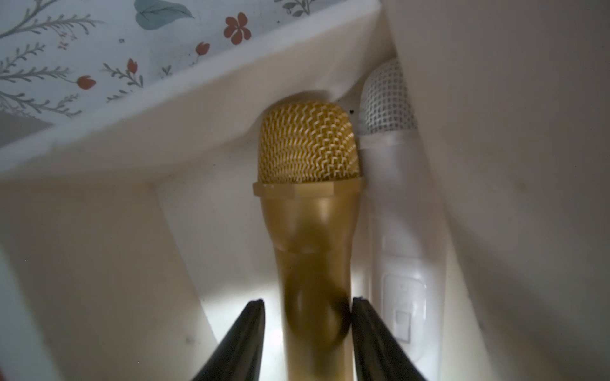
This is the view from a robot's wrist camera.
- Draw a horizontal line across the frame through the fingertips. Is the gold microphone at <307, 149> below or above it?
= Above
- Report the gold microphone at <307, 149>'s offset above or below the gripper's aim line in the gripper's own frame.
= 65mm up
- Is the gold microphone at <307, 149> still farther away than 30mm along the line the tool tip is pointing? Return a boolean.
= False
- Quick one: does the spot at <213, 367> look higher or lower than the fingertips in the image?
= Lower
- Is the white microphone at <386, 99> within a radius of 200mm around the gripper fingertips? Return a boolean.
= True
